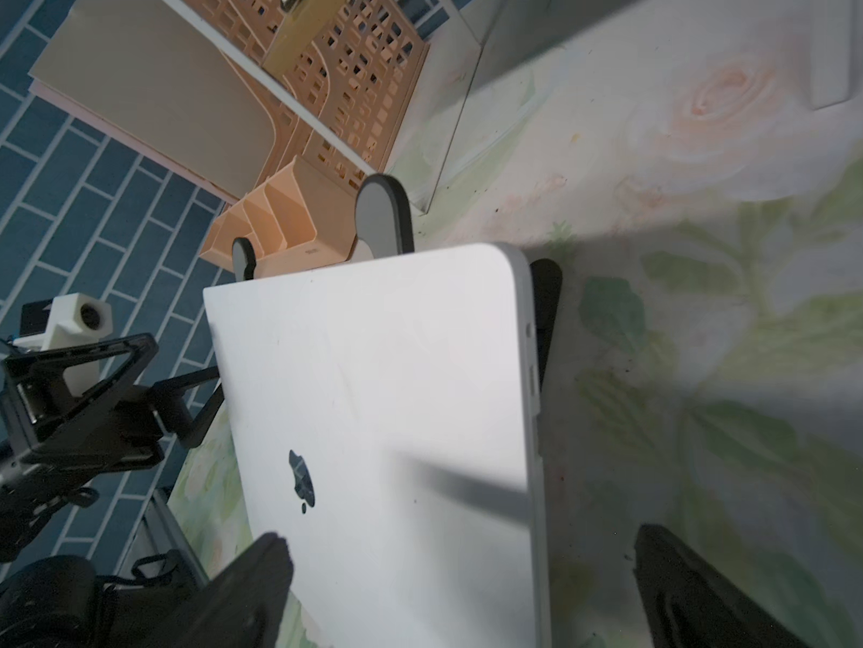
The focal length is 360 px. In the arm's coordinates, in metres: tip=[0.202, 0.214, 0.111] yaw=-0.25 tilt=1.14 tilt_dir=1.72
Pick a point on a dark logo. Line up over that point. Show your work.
Dark logo: at (305, 489)
Where the gripper would land: (474, 544)
Error right in the picture ≈ -0.136 m
Error up in the picture ≈ 0.028 m
Picture right, in the arm's axes = (cos(yaw), sin(yaw)) = (cos(-0.25), sin(-0.25)) = (0.969, -0.247)
Picture up, in the arm's axes = (-sin(yaw), cos(yaw)) = (0.247, 0.969)
Move = error right × picture right + error up × picture up = -0.136 × (0.969, -0.247) + 0.028 × (0.247, 0.969) = (-0.125, 0.061) m
Goal = tip + move = (0.202, 0.214) + (-0.125, 0.061) = (0.077, 0.275) m
Distance to move = √((-0.125)² + 0.061²) = 0.139 m
Already lined up (within 0.02 m)? 0.139 ≥ 0.02, so no
